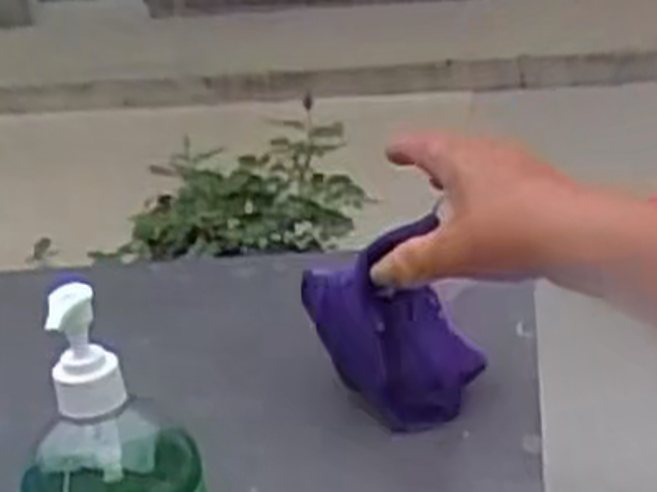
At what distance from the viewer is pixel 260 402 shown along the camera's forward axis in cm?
84.2

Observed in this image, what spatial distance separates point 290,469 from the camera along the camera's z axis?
2.379 ft

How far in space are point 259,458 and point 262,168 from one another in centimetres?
107.4

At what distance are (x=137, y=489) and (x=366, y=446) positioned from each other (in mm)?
193

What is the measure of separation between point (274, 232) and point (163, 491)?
1028 millimetres

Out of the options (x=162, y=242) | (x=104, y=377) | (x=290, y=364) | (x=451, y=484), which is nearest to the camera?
(x=104, y=377)

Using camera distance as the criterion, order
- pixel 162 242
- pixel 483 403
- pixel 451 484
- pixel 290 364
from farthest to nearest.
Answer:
pixel 162 242, pixel 290 364, pixel 483 403, pixel 451 484

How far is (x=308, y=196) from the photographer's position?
5.451ft

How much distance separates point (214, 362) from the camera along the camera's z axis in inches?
35.12

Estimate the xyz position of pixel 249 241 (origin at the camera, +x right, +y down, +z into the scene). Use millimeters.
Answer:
(-100, -6, 1591)

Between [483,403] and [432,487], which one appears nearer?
[432,487]

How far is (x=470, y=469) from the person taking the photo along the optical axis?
709 millimetres

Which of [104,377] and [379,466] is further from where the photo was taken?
[379,466]

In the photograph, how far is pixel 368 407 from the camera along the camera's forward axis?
78.8cm

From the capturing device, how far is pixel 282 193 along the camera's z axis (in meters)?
1.693

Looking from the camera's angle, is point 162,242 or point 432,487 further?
point 162,242

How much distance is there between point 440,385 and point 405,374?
0.075 feet

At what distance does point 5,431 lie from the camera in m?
0.799

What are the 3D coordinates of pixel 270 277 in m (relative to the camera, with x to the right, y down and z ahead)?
(-0.046, 0.025, 0.999)

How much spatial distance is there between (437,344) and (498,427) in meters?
0.064

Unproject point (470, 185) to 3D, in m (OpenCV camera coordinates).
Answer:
(0.064, -0.027, 0.558)

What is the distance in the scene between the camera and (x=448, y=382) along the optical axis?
0.765 meters

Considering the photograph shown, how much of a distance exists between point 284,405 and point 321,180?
0.841 metres
